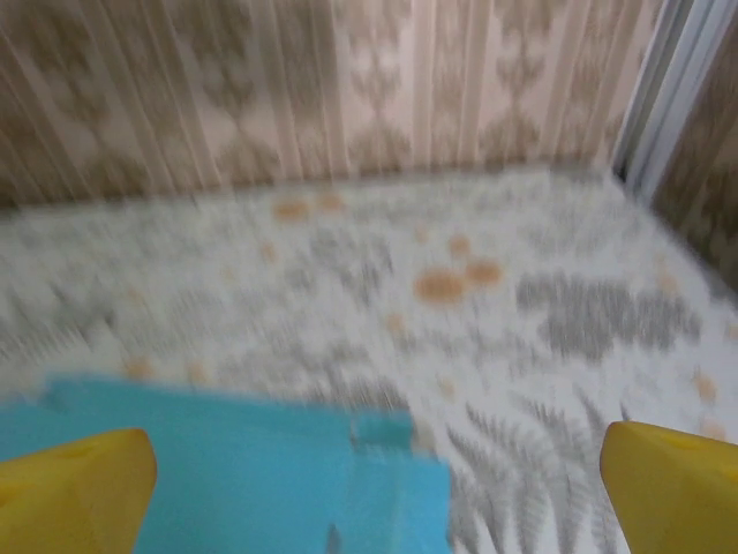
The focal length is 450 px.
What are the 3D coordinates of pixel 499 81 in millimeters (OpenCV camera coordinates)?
(128, -195, 448)

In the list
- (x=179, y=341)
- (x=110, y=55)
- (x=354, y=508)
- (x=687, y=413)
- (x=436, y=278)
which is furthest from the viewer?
(x=110, y=55)

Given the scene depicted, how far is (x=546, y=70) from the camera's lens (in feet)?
1.46

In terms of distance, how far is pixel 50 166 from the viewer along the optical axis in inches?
18.33

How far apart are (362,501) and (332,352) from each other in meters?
0.11

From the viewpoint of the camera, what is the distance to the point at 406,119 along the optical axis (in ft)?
1.53

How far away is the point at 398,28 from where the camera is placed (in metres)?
0.41

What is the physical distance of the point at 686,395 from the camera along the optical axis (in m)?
0.28

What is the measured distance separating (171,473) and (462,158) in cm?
40.8

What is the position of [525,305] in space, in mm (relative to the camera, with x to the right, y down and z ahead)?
(118, 22, 347)

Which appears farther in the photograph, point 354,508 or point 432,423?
point 432,423

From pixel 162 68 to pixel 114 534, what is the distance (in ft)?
1.42

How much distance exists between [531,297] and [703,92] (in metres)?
0.28

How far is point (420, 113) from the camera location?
1.519 ft

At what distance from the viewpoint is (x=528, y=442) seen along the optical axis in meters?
0.27

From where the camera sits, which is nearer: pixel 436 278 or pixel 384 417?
pixel 384 417

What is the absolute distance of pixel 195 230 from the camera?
1.440 ft

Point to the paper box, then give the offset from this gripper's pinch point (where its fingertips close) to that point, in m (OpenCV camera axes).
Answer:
[232, 473], offset (-0.083, 0.080, 0.168)
